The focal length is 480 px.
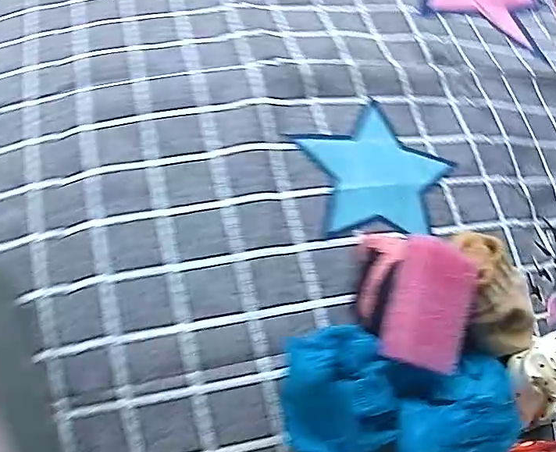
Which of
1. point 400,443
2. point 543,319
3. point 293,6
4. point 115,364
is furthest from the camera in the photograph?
point 293,6

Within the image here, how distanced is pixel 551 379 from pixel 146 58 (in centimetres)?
36.8

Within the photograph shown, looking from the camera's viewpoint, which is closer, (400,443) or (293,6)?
(400,443)

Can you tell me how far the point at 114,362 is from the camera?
26.3cm

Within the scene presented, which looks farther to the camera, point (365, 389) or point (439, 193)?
point (439, 193)

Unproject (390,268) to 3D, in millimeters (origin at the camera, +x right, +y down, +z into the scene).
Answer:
(67, 24, 284)

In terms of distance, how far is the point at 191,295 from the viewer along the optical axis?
0.947 ft

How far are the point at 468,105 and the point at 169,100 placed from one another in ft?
0.824

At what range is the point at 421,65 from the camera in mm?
407

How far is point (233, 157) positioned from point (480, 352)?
21.2 centimetres

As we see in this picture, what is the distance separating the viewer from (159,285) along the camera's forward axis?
287 millimetres

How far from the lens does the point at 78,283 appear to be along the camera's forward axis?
278mm

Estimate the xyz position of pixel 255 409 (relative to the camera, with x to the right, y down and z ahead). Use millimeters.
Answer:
(-13, 107, 267)

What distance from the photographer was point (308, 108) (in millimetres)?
363

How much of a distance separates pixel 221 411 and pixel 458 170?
10.21 inches

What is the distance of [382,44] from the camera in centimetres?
40.8

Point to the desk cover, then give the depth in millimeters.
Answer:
[167, 149], 327 millimeters

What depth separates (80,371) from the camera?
0.842ft
